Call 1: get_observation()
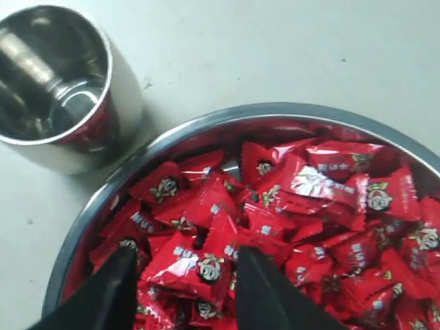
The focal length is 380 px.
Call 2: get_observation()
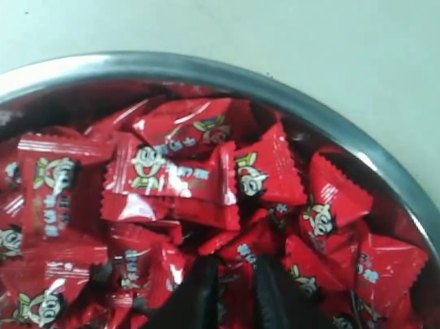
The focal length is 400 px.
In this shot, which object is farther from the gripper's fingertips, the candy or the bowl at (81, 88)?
The bowl

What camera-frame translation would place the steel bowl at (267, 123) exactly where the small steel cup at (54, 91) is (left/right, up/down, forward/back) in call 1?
121 millimetres left, 21 millimetres up and 23 millimetres forward

